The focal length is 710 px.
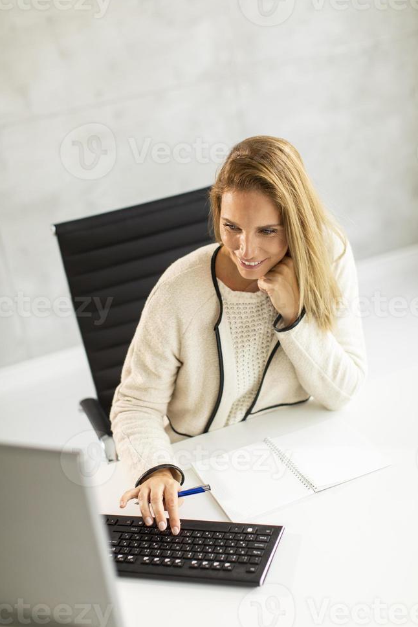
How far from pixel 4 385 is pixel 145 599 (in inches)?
88.6

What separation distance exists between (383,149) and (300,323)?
2.28m

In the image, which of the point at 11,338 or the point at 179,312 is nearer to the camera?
the point at 179,312

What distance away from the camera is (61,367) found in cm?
327

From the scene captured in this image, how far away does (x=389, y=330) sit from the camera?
3.29m

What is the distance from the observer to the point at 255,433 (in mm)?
1505

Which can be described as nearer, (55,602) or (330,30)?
(55,602)

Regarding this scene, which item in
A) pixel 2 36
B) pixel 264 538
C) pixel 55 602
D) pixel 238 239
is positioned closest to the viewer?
pixel 55 602

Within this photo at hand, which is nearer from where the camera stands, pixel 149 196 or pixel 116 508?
pixel 116 508

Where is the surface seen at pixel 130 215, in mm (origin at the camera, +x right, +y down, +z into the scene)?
(-215, -269, 1952)

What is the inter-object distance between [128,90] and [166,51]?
0.77 feet

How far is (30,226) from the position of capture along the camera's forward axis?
305cm

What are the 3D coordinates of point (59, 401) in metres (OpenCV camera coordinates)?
(-0.68, 0.40, 3.22)

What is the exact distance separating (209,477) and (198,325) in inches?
13.4

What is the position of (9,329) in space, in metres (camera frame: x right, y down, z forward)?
(-0.88, 0.07, 3.14)

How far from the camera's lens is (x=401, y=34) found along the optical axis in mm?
3362

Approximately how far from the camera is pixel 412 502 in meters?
1.20

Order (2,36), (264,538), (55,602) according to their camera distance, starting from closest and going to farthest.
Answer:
(55,602) < (264,538) < (2,36)

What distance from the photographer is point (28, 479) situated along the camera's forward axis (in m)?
0.72

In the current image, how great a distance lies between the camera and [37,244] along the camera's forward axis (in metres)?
3.08

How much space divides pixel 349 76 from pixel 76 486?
119 inches

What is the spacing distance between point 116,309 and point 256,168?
0.73 metres

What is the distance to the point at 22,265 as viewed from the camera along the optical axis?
3.08 m
